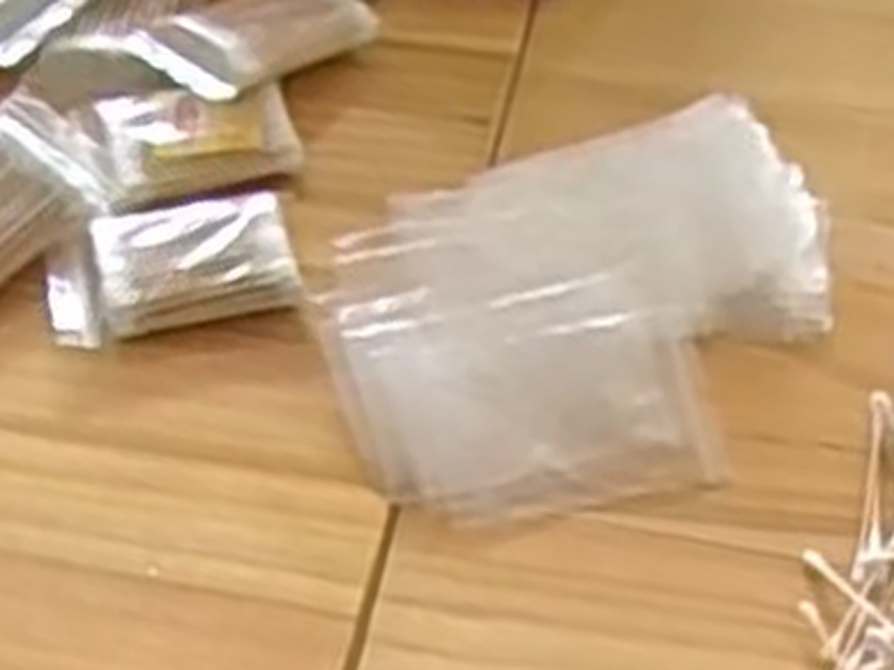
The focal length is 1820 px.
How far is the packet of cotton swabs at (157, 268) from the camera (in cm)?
68.6
